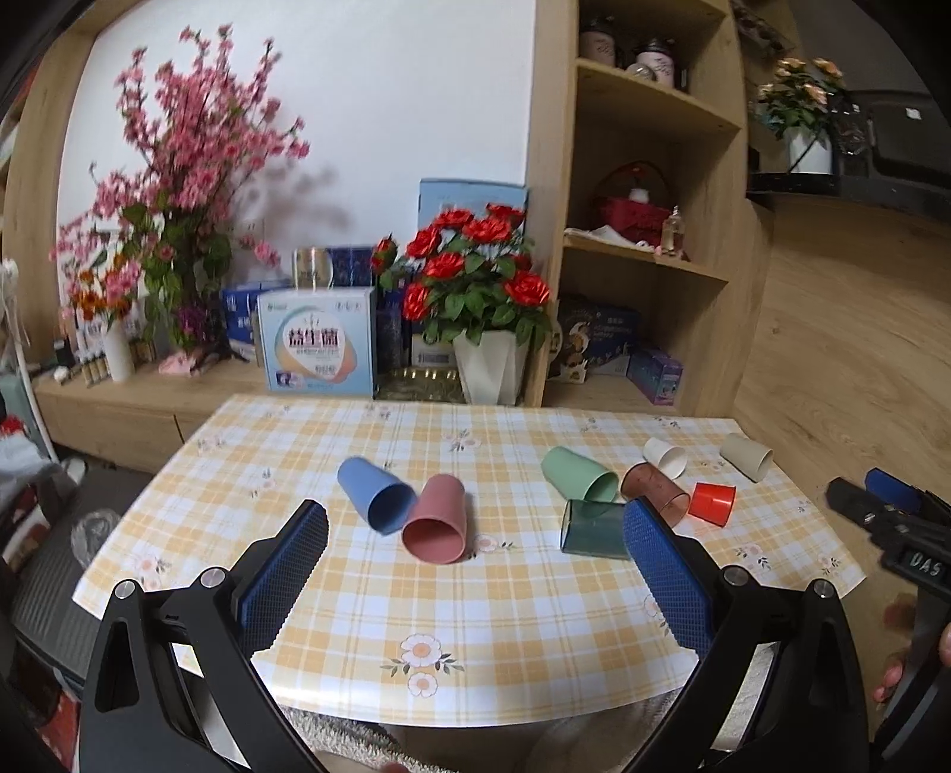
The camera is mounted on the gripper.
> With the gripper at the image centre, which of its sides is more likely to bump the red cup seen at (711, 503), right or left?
right
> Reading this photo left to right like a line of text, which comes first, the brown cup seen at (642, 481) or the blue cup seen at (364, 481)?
the blue cup
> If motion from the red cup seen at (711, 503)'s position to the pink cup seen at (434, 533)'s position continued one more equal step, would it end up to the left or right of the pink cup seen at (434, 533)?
left
